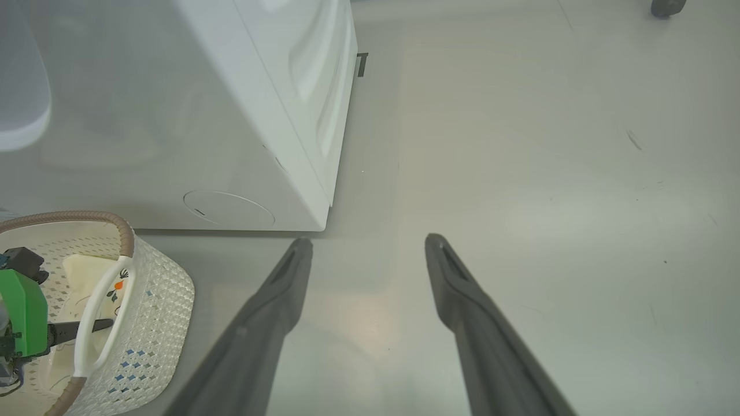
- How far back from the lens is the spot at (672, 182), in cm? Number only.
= 37.6
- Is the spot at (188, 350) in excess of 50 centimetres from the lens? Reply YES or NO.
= NO.
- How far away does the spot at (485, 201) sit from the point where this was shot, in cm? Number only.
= 40.2
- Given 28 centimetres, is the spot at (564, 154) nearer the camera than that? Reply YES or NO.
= NO.
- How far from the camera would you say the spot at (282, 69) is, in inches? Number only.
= 9.9
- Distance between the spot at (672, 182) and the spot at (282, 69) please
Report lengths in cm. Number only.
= 52.1
